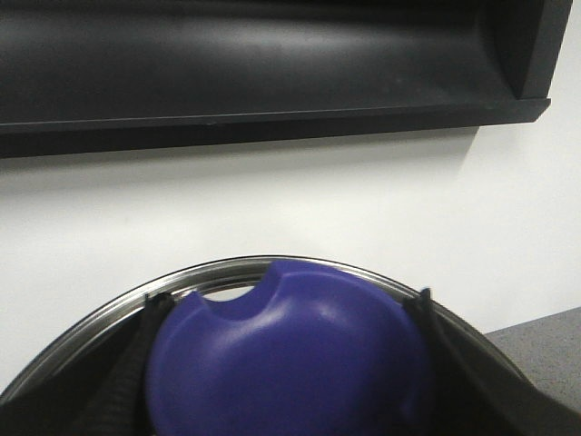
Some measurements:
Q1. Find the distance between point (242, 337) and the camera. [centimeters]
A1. 10.6 centimeters

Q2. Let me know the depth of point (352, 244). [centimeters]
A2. 47.6 centimeters

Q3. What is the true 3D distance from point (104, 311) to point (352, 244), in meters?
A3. 0.344 meters

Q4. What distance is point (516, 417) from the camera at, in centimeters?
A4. 7.2 centimeters

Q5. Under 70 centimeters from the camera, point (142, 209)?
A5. yep

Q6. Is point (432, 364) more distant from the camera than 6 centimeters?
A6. yep

